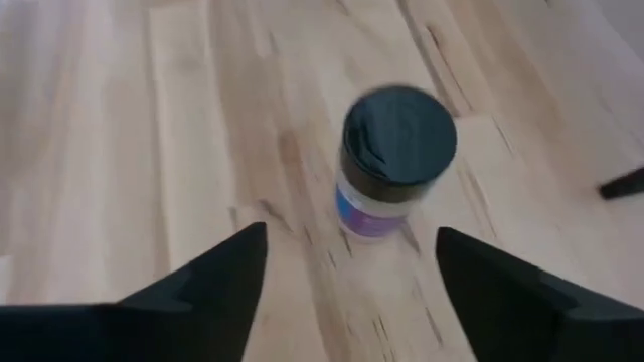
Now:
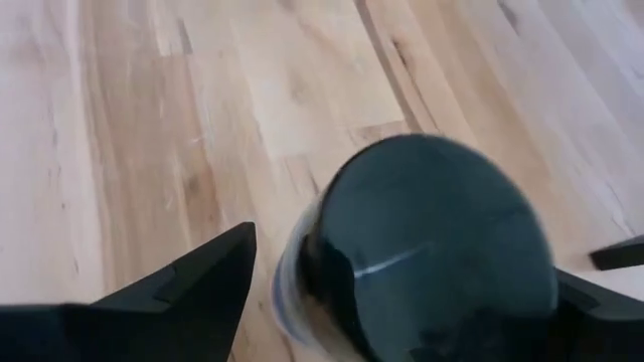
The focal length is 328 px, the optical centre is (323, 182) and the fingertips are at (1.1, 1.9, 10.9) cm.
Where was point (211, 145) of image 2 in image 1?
[292, 112]
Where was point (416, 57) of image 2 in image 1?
[445, 35]
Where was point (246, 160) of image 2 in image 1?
[314, 119]
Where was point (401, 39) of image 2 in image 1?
[434, 23]
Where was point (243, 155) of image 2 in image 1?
[312, 116]
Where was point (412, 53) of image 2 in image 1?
[442, 33]
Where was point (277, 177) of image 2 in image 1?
[333, 128]
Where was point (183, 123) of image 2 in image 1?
[275, 99]
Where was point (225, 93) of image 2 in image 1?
[300, 77]
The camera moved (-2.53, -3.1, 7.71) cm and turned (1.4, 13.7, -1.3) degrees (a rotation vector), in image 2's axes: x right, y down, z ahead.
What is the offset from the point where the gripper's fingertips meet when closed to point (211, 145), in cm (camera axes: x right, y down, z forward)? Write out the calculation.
Match in image 1: (292, 112)
Lens distortion: small
Corrected for the turn = (292, 112) rotated by (-1.4, -13.7, 1.3) degrees = (211, 115)
Parallax in y = 115 - 145 = -30 px
Pixels from centre = 115 - 182 = -67 px
Depth = (focal length * move down - pixels from centre * move ahead) / parallax = (328 * (-3.1) - (-67) * 7.71) / (-30) = (-1016.8 - (-516.57)) / (-30) = -500.23 / (-30) = 16.7 cm
Right of the camera = (x - centre x) * depth / focal length = (211 - 323) * 16.7 / 328 = -5.7 cm
Down from the camera = (y - centre y) * depth / focal length = (145 - 182) * 16.7 / 328 = -1.9 cm
Offset = (right, down, depth) - fingertips = (-5.7, -1.9, 16.7) - (1.1, 1.9, 10.9) = (-6.8, -3.8, 5.8) cm
If I closed now, would that point be between the fingertips? no
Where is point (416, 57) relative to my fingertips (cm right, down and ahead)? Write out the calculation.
Match in image 1: (445, 35)
Lens distortion: small
Corrected for the turn = (445, 35) rotated by (-1.4, -13.7, 1.3) degrees = (364, 54)
Parallax in x = 364 - 416 = -52 px
Pixels from centre = 364 - 323 = 41 px
Depth = (focal length * move right - pixels from centre * move ahead) / parallax = (328 * (-2.53) - 41 * 7.71) / (-52) = (-829.84 - 316.11) / (-52) = -1145.95 / (-52) = 22.0 cm
Right of the camera = (x - centre x) * depth / focal length = (416 - 323) * 22.0 / 328 = 6.2 cm
Down from the camera = (y - centre y) * depth / focal length = (57 - 182) * 22.0 / 328 = -8.4 cm
Offset = (right, down, depth) - fingertips = (6.2, -8.4, 22.0) - (1.1, 1.9, 10.9) = (5.1, -10.3, 11.1) cm
If I closed now, would that point be between the fingertips? no
